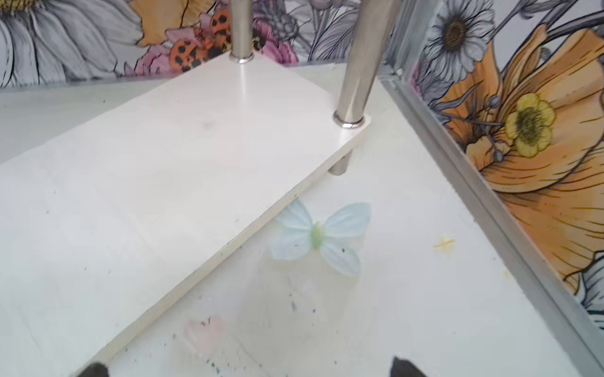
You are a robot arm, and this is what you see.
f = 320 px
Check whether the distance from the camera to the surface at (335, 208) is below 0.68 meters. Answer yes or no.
Yes
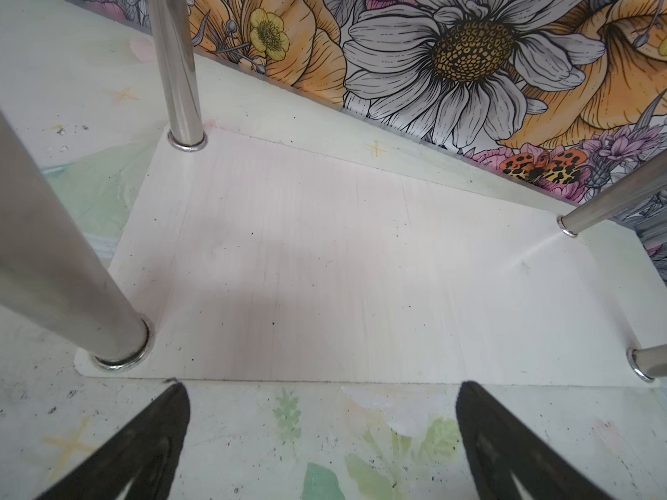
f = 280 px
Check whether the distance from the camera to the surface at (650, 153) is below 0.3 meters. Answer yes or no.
No
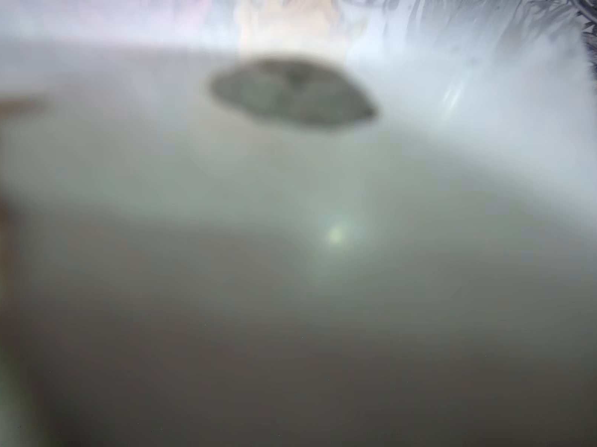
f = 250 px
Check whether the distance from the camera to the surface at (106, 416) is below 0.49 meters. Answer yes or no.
Yes
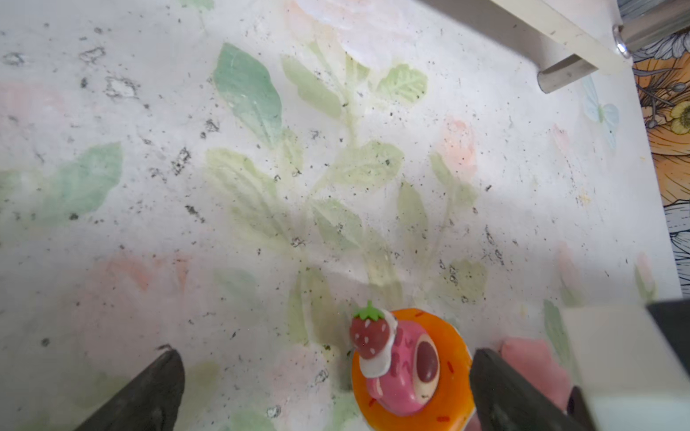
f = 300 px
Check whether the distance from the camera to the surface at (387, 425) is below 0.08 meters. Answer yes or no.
No
